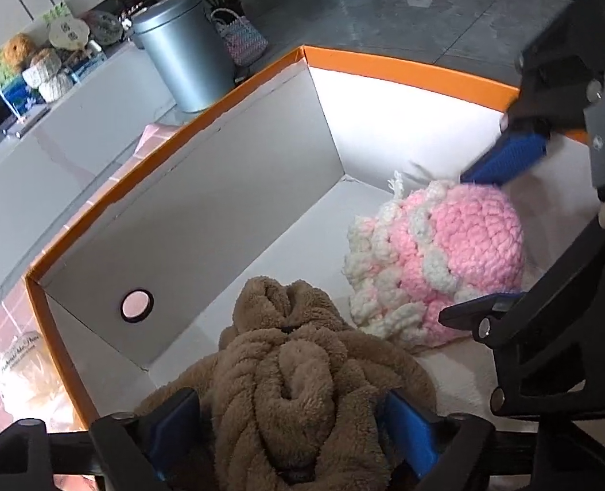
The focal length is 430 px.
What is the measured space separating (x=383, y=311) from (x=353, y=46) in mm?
1432

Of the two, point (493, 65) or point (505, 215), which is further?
point (493, 65)

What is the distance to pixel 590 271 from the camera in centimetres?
8.6

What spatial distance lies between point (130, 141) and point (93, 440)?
152.1cm

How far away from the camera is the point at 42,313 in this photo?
16.3 cm

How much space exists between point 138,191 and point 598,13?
216 millimetres

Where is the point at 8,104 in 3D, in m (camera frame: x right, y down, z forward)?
(-1.042, -0.543, 1.220)

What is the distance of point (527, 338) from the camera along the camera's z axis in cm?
10.4

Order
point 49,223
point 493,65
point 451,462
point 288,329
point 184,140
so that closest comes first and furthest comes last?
1. point 451,462
2. point 288,329
3. point 184,140
4. point 493,65
5. point 49,223

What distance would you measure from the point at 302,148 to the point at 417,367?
17.0 centimetres

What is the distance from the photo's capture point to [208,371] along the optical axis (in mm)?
137

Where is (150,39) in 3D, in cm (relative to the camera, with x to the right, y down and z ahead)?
(-47.7, -67.3, 120.2)

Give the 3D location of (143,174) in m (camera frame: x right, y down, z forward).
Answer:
(-0.083, -0.039, 0.213)

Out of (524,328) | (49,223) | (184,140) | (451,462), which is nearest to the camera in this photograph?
(451,462)

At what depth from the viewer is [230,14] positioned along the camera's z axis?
4.754 feet

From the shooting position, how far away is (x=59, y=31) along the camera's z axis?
4.016 feet

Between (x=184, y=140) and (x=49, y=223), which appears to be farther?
(x=49, y=223)

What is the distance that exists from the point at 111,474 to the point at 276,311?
9.4 centimetres

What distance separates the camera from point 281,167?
0.272 meters

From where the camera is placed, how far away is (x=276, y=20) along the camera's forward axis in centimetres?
178.0

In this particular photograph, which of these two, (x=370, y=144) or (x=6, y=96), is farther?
(x=6, y=96)

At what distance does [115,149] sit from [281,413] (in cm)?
148.7

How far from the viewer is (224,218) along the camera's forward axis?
25.8 cm
